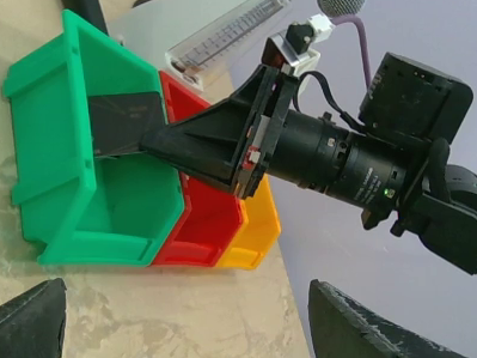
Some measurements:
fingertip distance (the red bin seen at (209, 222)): 37 cm.
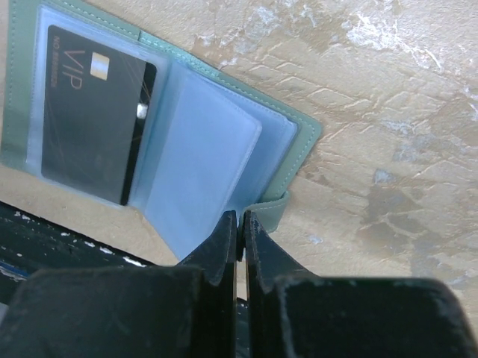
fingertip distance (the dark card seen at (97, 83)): 10 cm.
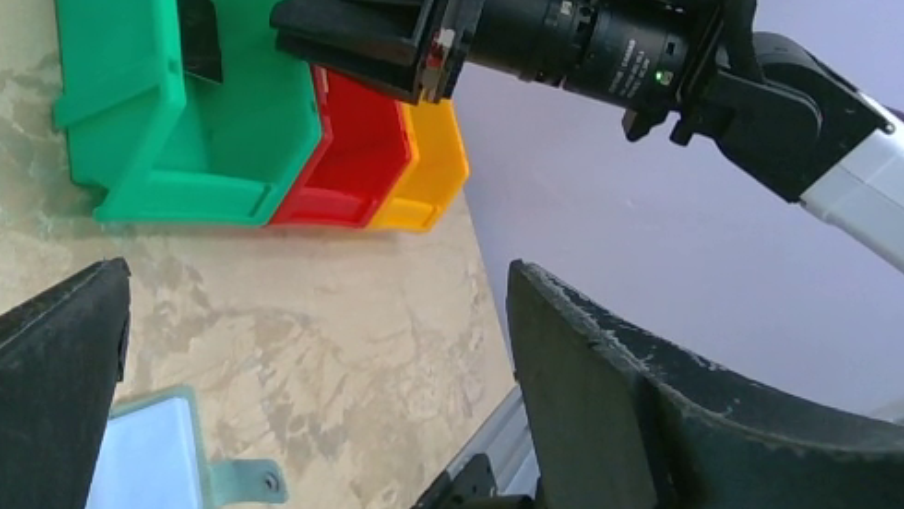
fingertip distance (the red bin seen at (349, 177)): 37 cm.
